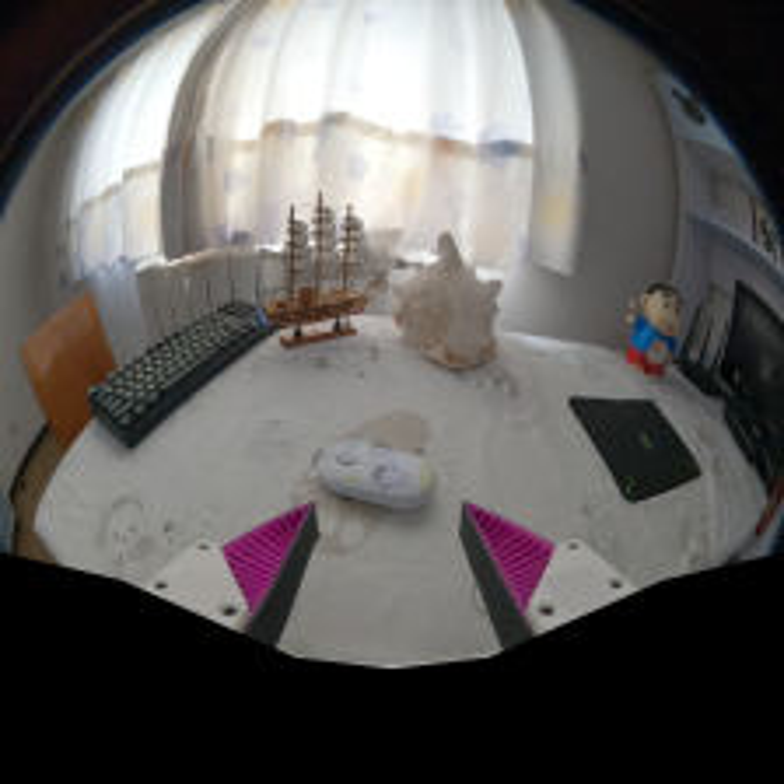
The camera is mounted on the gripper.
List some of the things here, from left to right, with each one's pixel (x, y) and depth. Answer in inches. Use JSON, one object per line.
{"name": "black keyboard", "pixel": [155, 383], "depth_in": 11.8}
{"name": "wooden model ship", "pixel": [330, 274], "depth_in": 17.7}
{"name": "large conch shell", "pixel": [446, 313], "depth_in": 17.5}

